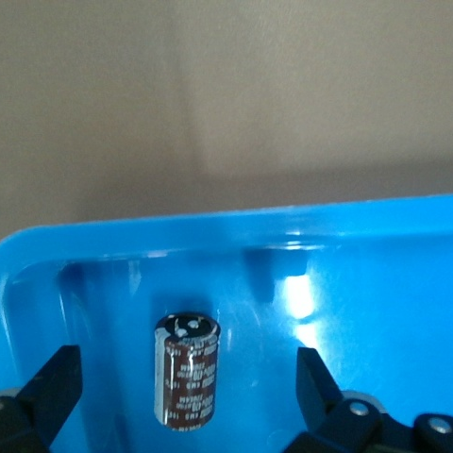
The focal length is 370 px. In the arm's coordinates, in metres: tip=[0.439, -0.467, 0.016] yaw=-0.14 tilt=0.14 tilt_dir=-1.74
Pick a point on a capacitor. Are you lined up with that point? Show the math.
Capacitor: at (187, 385)
Where the gripper would land: (188, 368)
Error right in the picture: about -0.001 m
Error up in the picture: about -0.005 m
Picture right, in the arm's axes = (cos(yaw), sin(yaw)) = (cos(-0.14), sin(-0.14)) = (0.990, -0.140)
Picture up, in the arm's axes = (-sin(yaw), cos(yaw)) = (0.140, 0.990)
Move = error right * picture right + error up * picture up = -0.001 * (0.990, -0.140) + (-0.005) * (0.140, 0.990) = (-0.002, -0.005) m
New position = tip + move = (0.439, -0.467) + (-0.002, -0.005) = (0.437, -0.472) m
Distance to move = sqrt((-0.002)^2 + (-0.005)^2) = 0.005 m
Lined up (within 0.02 m)? 0.005 < 0.02, so yes
